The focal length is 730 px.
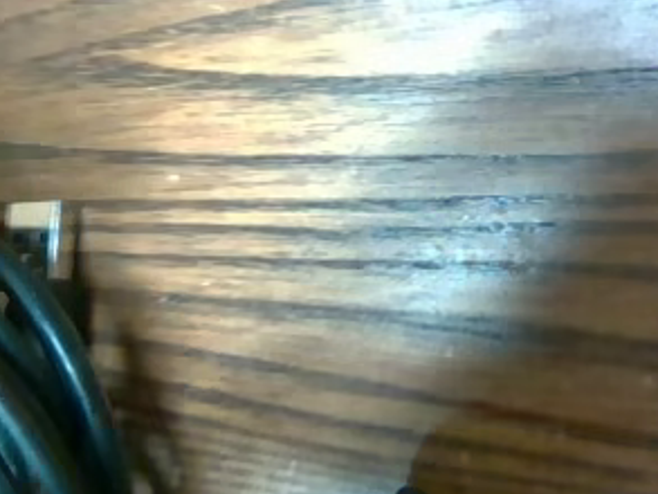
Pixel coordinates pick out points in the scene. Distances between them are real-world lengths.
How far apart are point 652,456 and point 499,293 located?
0.026 m

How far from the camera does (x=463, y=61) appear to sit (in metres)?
0.095

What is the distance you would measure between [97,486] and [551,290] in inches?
2.50

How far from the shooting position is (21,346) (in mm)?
92

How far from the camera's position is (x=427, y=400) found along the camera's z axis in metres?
0.100

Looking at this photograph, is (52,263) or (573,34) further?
(52,263)

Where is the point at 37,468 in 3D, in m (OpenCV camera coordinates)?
(-0.036, 0.028, 0.086)

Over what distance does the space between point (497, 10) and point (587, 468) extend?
5.7cm

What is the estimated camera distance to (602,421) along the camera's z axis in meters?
0.094

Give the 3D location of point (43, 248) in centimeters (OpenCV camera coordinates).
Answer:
(-4.8, 0.0, 11.7)

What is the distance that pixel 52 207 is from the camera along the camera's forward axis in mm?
118

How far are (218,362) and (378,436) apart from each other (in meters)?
0.026

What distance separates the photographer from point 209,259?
0.360 ft

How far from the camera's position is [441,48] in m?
0.096

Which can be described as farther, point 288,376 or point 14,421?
point 288,376

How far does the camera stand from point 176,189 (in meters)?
0.111

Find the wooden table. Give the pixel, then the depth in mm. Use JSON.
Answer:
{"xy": [515, 122], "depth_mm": 94}

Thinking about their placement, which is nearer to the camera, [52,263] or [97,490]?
[97,490]
